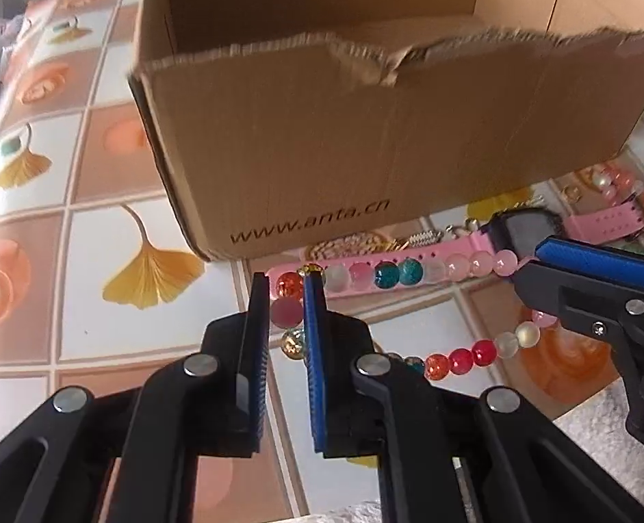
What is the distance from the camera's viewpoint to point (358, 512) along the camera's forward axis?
156mm

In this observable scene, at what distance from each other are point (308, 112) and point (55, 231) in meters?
0.165

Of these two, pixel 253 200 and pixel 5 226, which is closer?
pixel 253 200

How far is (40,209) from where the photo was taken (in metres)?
0.209

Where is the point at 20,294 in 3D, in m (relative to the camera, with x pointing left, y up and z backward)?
(0.156, -0.025, -0.180)

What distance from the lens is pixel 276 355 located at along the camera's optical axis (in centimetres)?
17.8

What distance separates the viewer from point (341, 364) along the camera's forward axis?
0.290 ft

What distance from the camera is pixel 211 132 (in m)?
0.129

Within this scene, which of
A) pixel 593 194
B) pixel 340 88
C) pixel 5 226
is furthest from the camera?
pixel 593 194

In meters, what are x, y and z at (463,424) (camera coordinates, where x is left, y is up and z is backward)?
(-0.028, -0.033, -0.075)

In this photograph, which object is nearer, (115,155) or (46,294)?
(46,294)

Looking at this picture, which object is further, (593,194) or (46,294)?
(593,194)

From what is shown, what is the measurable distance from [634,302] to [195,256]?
18.6 centimetres

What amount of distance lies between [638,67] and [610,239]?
99mm

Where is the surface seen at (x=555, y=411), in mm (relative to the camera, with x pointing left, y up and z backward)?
(-106, -73, -164)

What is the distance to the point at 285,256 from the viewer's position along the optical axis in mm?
204

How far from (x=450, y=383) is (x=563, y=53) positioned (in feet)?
0.489

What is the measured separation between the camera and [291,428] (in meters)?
0.162

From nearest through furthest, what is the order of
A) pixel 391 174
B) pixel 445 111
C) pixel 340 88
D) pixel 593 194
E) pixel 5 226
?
1. pixel 340 88
2. pixel 445 111
3. pixel 391 174
4. pixel 5 226
5. pixel 593 194

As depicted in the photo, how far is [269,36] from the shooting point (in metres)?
0.312

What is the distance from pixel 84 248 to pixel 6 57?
124.3 cm

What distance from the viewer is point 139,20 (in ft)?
0.383
